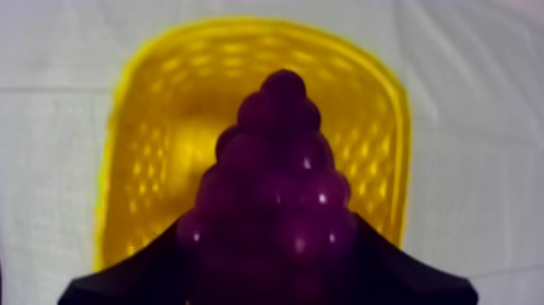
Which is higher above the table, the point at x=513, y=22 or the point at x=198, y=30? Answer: The point at x=198, y=30
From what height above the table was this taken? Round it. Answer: Roughly 27 centimetres
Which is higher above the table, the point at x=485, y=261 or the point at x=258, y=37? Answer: The point at x=258, y=37
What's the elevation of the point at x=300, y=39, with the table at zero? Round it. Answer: Roughly 9 centimetres
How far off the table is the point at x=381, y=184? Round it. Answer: Roughly 7 centimetres
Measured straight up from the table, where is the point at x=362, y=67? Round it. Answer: Roughly 9 centimetres
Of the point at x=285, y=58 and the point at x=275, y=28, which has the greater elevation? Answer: The point at x=275, y=28
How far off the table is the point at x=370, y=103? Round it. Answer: Roughly 7 centimetres
